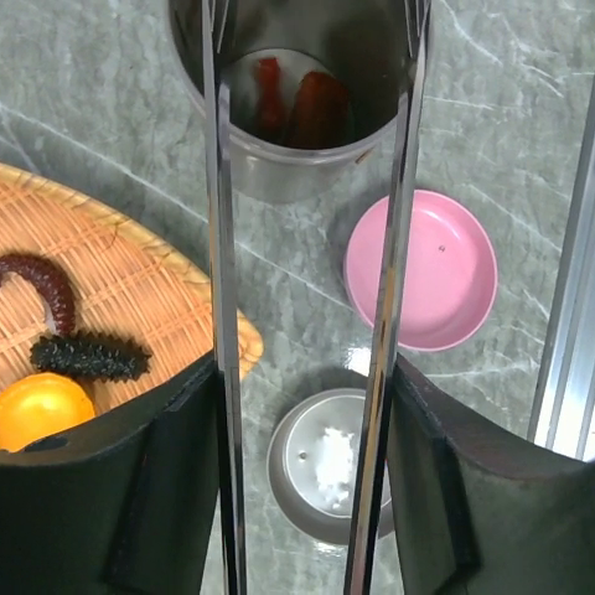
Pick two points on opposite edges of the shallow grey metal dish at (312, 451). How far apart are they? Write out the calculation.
True span ≈ 9.8 cm
Opposite edges: (304, 532), (320, 392)
Apparent span = √((320 - 304)² + (532 - 392)²) = 141 px
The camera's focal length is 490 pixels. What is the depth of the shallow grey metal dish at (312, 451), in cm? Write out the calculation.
Depth = focal length × true span / apparent span = 490 × 9.8 / 141 = 34.1 cm
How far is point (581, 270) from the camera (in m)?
0.385
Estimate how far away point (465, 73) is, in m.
0.358
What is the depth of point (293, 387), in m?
0.356
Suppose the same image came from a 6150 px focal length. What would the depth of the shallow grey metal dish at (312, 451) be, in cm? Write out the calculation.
Depth = focal length × true span / apparent span = 6150 × 9.8 / 141 = 427.4 cm
